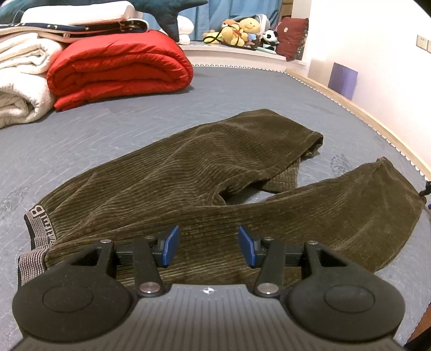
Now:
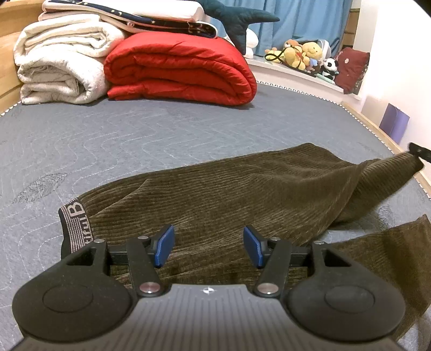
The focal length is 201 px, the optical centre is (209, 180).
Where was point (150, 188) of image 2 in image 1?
[98, 178]
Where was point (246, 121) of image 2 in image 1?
[186, 103]
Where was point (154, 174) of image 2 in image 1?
[101, 167]
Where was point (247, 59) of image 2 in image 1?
[182, 45]
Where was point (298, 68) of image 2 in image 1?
[237, 45]
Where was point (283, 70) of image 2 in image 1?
[222, 49]
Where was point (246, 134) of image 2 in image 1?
[185, 114]
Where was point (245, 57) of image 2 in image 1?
[180, 43]
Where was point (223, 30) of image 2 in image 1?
[154, 22]
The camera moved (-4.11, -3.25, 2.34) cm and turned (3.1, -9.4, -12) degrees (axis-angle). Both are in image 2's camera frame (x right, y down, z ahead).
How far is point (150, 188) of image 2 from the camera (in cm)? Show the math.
Same point in image 1: (98, 178)
Lens distortion: too large to triangulate
Estimated depth ≈ 31.5 cm
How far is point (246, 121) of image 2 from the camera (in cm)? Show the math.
Same point in image 1: (186, 103)
Lens distortion: too large to triangulate
Estimated depth ≈ 63.0 cm
